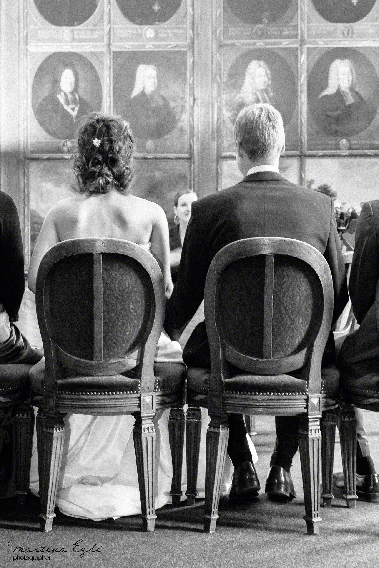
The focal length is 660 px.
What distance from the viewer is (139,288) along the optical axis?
2.38 metres

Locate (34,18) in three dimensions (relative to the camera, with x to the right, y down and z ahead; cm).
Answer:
(-174, -298, 738)

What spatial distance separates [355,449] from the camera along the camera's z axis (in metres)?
2.60

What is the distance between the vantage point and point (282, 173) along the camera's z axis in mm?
7355

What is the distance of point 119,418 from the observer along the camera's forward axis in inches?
113

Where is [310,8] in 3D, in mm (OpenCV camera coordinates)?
(1321, -3015, 7184)

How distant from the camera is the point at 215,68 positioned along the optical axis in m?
7.32

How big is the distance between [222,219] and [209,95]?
516 centimetres

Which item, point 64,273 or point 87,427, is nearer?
point 64,273

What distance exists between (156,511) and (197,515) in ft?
0.58

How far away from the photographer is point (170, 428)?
272 cm

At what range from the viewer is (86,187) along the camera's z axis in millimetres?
2719

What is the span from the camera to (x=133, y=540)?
2.32m

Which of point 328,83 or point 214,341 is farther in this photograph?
point 328,83

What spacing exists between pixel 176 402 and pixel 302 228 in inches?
32.5

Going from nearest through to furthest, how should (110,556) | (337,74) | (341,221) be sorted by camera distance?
(110,556), (341,221), (337,74)

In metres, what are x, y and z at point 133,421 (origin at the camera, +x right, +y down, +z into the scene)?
(-0.25, 0.60, 2.89)

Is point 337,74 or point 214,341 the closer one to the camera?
point 214,341

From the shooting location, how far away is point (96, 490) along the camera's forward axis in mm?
2672

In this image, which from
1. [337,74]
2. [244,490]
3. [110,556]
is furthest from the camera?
[337,74]

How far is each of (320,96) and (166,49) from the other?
1.78m

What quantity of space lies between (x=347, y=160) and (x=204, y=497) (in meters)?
5.32

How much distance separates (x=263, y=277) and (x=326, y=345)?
0.47 meters
